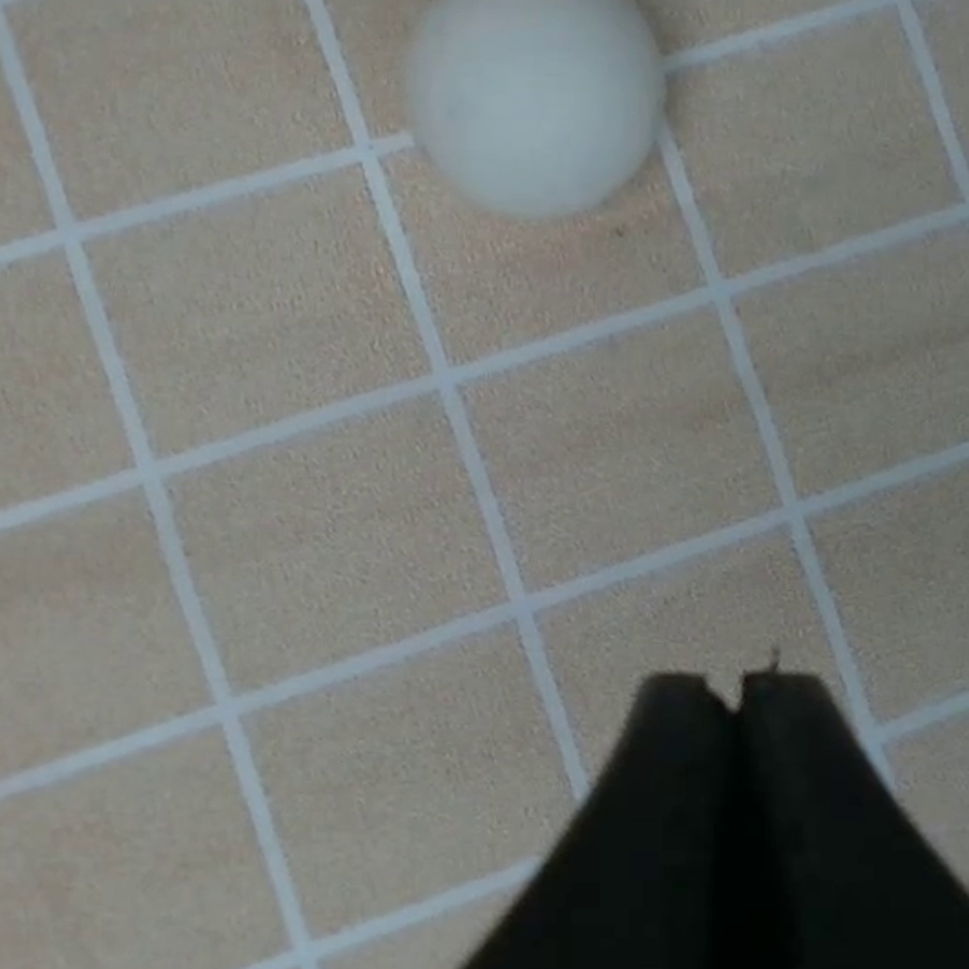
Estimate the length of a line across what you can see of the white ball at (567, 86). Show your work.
Real span ≈ 3.8 cm
Edges: (407, 86), (663, 86)
Span in pixels = 663 - 407 = 256 px
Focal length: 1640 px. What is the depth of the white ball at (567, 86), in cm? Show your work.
Distance = focal length · real span / span in pixels = 1640 · 3.8 / 256 = 24.3 cm
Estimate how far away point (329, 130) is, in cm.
26.8
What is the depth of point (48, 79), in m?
0.262
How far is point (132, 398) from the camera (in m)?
0.259
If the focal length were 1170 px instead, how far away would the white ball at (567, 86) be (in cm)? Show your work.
Distance = focal length · real span / span in pixels = 1170 · 3.8 / 256 = 17.4 cm
